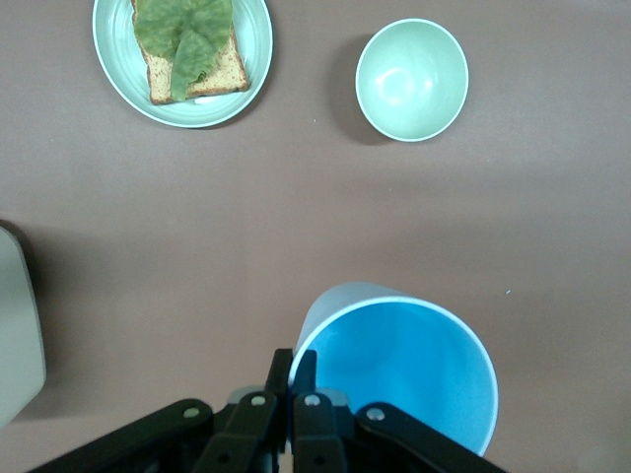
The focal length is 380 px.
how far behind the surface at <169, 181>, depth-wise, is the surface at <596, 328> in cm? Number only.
11.6
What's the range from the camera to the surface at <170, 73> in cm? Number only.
44.2
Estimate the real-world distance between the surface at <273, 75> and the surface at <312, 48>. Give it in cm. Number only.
5.8
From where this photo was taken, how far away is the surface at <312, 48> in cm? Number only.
47.3
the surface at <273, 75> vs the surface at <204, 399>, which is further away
surface at <204, 399>
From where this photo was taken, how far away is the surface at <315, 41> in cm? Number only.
47.2
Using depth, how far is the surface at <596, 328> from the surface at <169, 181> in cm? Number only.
68.5
